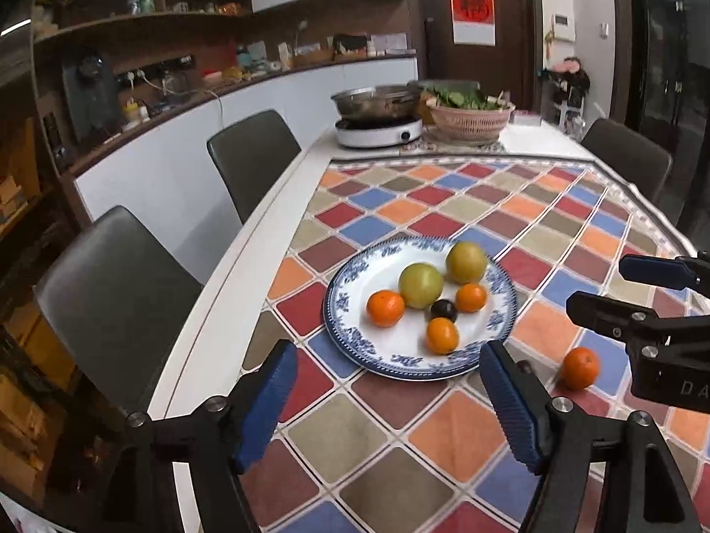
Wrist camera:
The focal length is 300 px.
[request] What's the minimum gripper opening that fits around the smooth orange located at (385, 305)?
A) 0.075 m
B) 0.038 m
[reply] B)
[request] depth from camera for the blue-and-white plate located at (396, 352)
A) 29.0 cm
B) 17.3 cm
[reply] A)
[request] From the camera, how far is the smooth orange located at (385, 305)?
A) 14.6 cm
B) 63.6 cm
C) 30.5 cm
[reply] C)
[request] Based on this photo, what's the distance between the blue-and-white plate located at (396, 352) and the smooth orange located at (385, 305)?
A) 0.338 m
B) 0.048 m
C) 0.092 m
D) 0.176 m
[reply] B)
